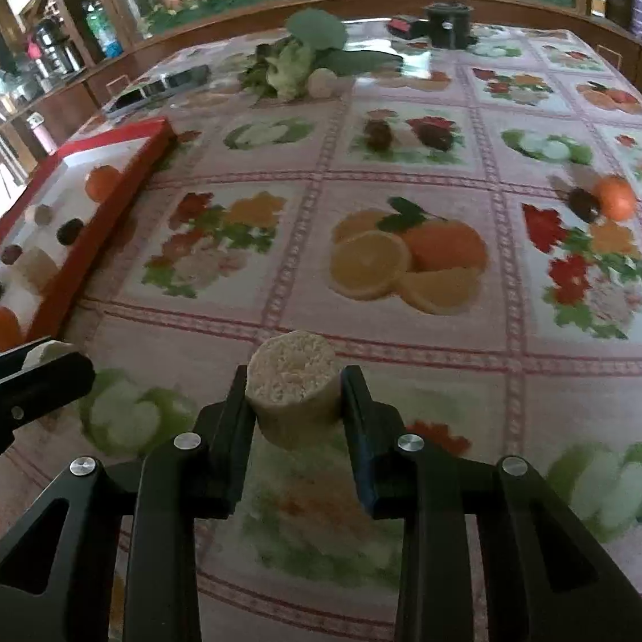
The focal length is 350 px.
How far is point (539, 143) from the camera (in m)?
0.212
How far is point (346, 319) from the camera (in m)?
0.167
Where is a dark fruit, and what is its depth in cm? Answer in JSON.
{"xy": [583, 205], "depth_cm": 16.1}
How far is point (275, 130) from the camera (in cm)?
28.5
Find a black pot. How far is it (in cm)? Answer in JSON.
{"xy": [449, 23], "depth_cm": 32.4}
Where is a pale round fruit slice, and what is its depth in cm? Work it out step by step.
Position in the image: (292, 390)
Edges: (246, 386), (341, 393)
Apparent size = sqrt((341 - 246)^2 + (393 - 386)^2) = 95 px
Real size: about 2.8 cm
Distance from the camera = focal length * real size / apparent size = 350 * 2.8 / 95 = 10.3 cm
